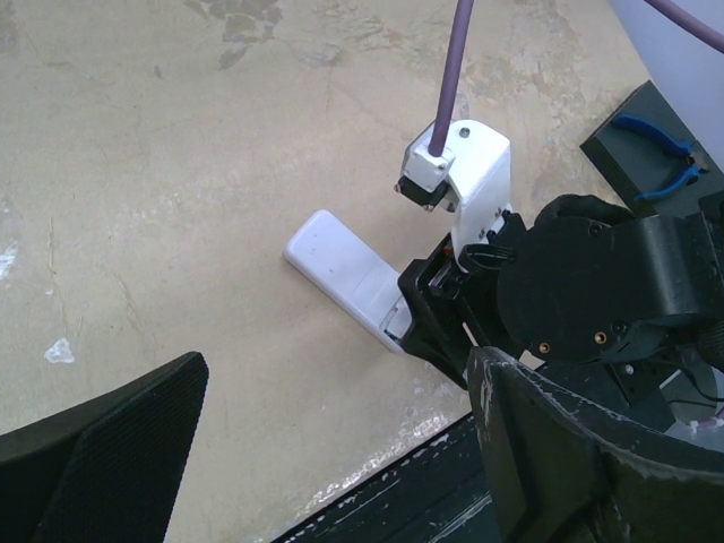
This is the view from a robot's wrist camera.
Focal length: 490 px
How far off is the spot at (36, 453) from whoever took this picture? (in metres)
0.075 metres.
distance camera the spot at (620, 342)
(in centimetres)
16.6 centimetres.
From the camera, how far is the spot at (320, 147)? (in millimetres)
439 millimetres.
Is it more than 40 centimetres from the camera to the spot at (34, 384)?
Nope.
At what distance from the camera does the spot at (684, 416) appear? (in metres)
0.505 metres.
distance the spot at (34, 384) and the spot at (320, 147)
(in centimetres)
28.3 centimetres.
